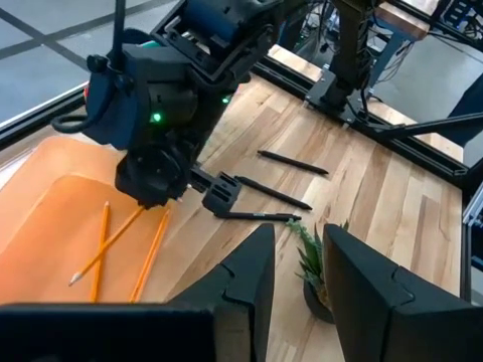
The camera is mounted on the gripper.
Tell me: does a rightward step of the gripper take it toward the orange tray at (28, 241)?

no

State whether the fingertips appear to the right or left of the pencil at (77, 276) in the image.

right

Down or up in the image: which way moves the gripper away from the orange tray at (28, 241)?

up

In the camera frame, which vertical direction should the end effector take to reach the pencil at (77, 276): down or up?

down

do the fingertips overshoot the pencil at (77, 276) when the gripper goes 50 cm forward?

yes

